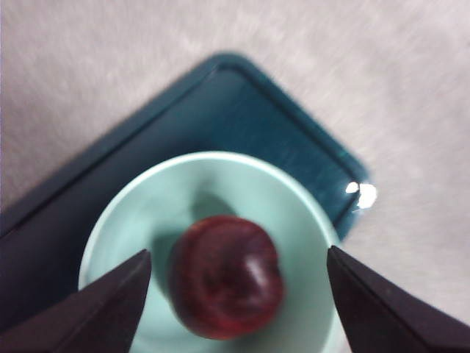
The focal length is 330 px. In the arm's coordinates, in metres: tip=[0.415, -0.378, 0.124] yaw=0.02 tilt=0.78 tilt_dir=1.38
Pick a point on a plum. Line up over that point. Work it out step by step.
Plum: pixel (226, 276)
Going straight down, the gripper lands at: (226, 270)
Error right in the picture ≈ 0.000 m
Error up in the picture ≈ -0.002 m
Picture right, in the arm's axes = (cos(yaw), sin(yaw)) = (cos(0.02), sin(0.02)) = (1.000, 0.020)
Picture up, in the arm's axes = (-sin(yaw), cos(yaw)) = (-0.020, 1.000)
Move = error right × picture right + error up × picture up = 0.000 × (1.000, 0.020) + (-0.002) × (-0.020, 1.000) = (0.000, -0.002) m
Goal = tip + move = (0.415, -0.378) + (0.000, -0.002) = (0.415, -0.380) m
Length of the move = √(0.000² + (-0.002)²) = 0.002 m
Already lined up (within 0.02 m)? 0.002 < 0.02, so yes
